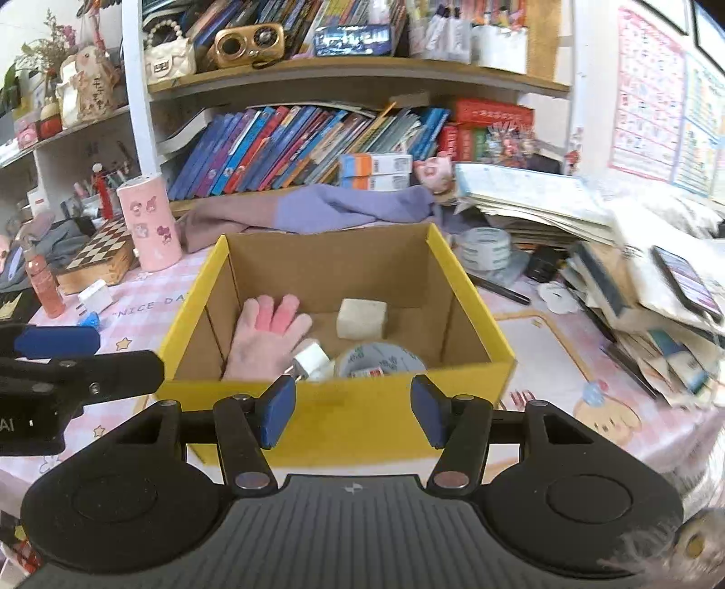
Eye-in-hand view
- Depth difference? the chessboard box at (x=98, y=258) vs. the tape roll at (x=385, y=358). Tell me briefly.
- About 18.3 cm.
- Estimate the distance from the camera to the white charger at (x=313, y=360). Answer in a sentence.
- I'd say 32.4 cm.
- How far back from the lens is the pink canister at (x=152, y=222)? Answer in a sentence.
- The pink canister at (x=152, y=222) sits about 48.5 cm away.
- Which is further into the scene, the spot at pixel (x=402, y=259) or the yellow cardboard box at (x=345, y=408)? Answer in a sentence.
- The spot at pixel (x=402, y=259) is farther.
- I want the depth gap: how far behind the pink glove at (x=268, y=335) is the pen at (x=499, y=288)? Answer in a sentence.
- The pen at (x=499, y=288) sits 7.8 cm further back.
